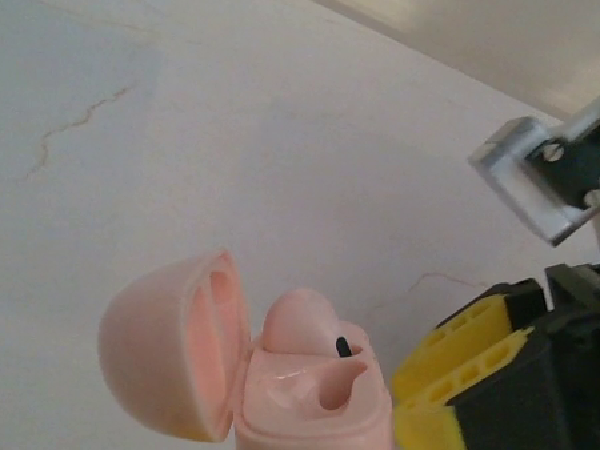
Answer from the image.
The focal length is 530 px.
How far away does the pale pink earbud at (x=302, y=322) sit from the point where this was shot (cm)?

about 8 cm

Estimate the camera's range to the open-lidded pink charging case at (x=186, y=369). (Unit: cm)

about 6 cm

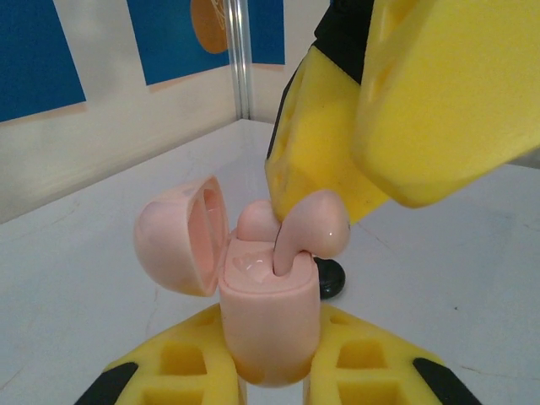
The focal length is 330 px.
How far away does the earbud at (x=315, y=227) sit from the point where this was shot (cm)?

about 7 cm

Estimate the camera's range to the pink charging case at (x=186, y=249). (Unit: cm)

about 6 cm

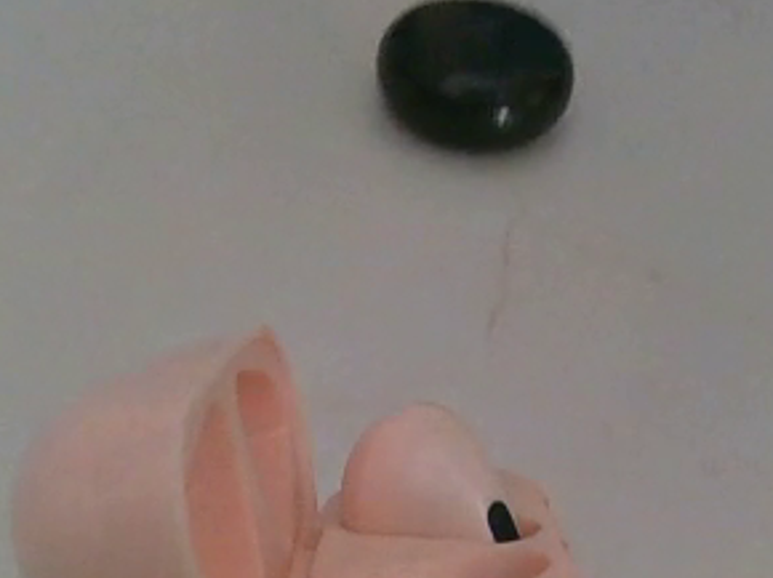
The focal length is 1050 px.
How far away does the earbud at (x=419, y=475) sit from the point where this was shot (cm)?

about 8 cm

Estimate the camera's range to the pale pink charging case at (x=187, y=568). (Unit: cm)

about 6 cm

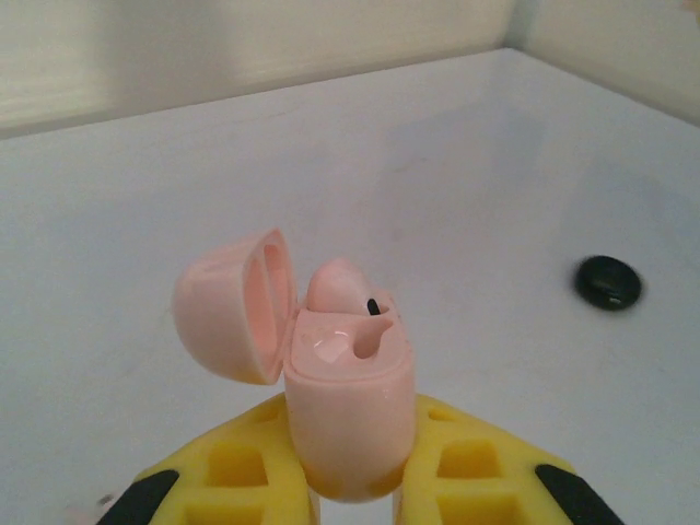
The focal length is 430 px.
How far away does the small black disc at (x=608, y=284) sit from the point where this was shot (cm)?

about 32 cm

Estimate the camera's range to the pale pink earbud at (x=339, y=289). (Unit: cm)

about 8 cm

